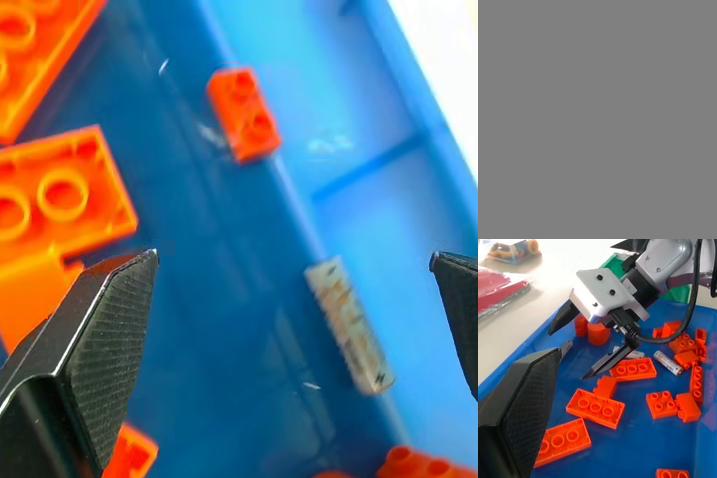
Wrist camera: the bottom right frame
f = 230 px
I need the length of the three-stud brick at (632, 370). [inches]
2.3
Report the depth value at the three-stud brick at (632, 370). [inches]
12.0
